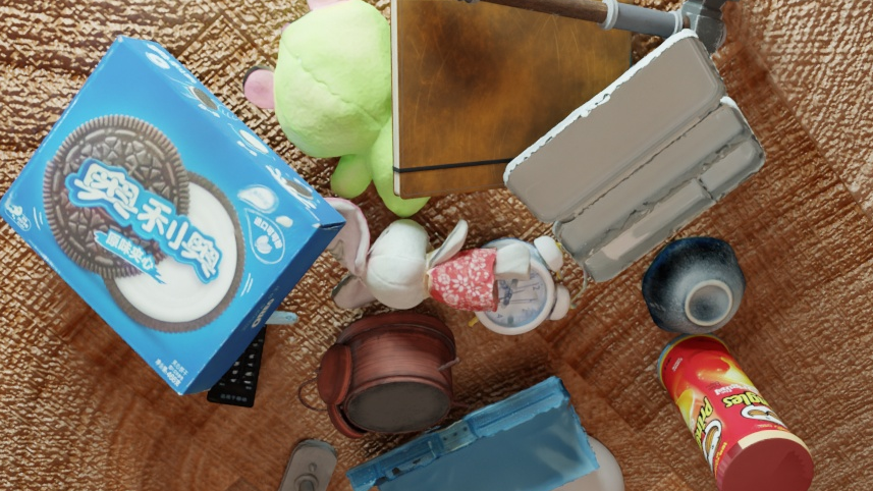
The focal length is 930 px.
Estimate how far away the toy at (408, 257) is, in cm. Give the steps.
Opposite edges: (327, 251), (529, 254)
Real size: about 18.2 cm
Size in the image = sqrt((529 - 327)^2 + (254 - 251)^2) = 202 px
Depth = focal length * real size / size in the image = 930 * 18.2 / 202 = 83.8 cm
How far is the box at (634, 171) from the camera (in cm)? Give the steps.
Opposite edges: (537, 219), (722, 77)
Real size: about 21.0 cm
Size in the image = sqrt((722 - 537)^2 + (219 - 77)^2) = 233 px
Depth = focal length * real size / size in the image = 930 * 21.0 / 233 = 83.8 cm
